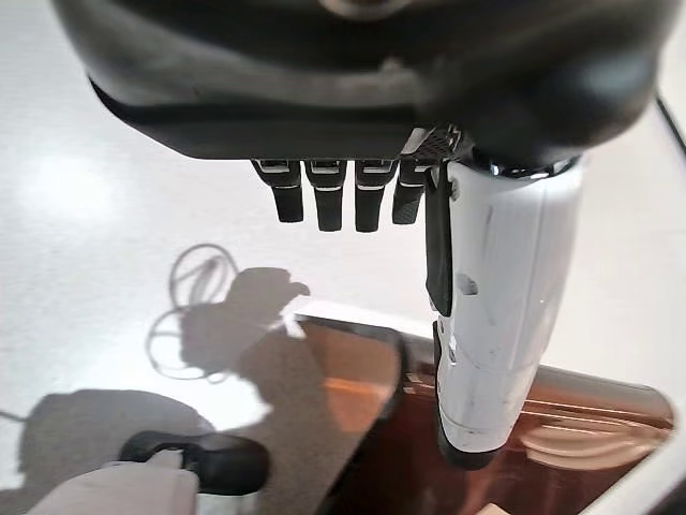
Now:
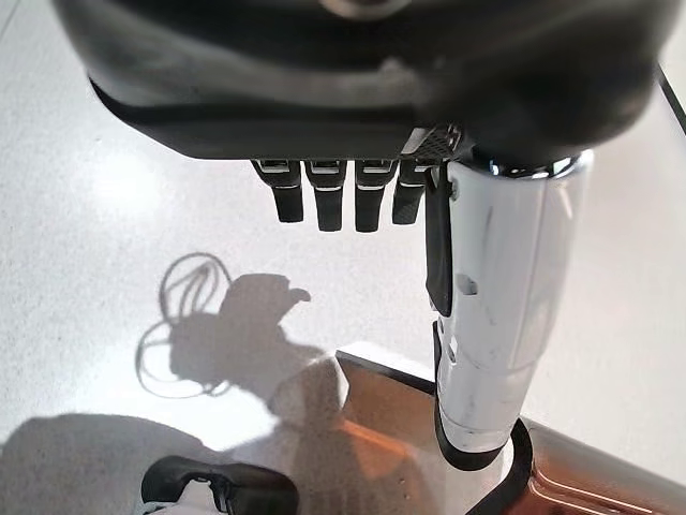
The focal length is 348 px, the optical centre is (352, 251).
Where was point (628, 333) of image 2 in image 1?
[574, 251]
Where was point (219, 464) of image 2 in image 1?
[198, 435]
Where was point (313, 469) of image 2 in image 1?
[287, 423]
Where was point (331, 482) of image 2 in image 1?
[306, 431]
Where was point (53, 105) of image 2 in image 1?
out of view
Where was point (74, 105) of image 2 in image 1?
out of view
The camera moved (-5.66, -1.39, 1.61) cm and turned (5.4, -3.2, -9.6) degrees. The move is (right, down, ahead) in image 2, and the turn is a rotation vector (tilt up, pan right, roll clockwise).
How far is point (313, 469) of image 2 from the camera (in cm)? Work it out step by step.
Match in image 1: (287, 423)
Lens distortion: small
Corrected for the turn = (287, 423) rotated by (-5.4, 3.2, 9.6) degrees = (272, 451)
Shift in x = 272 − 313 = -41 px
Pixels from centre = 272 − 352 = -80 px
Depth = (focal length × move right − pixels from centre × move ahead) / shift = (348 × (-5.66) − (-80) × 1.61) / (-41) = (-1969.68 − (-128.8)) / (-41) = -1840.88 / (-41) = 44.9 cm
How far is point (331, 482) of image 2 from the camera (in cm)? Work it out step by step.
Match in image 1: (306, 431)
Lens distortion: small
Corrected for the turn = (306, 431) rotated by (-5.4, 3.2, 9.6) degrees = (290, 464)
Shift in x = 290 − 331 = -41 px
Pixels from centre = 290 − 352 = -62 px
Depth = (focal length × move right − pixels from centre × move ahead) / shift = (348 × (-5.66) − (-62) × 1.61) / (-41) = (-1969.68 − (-99.82)) / (-41) = -1869.86 / (-41) = 45.6 cm
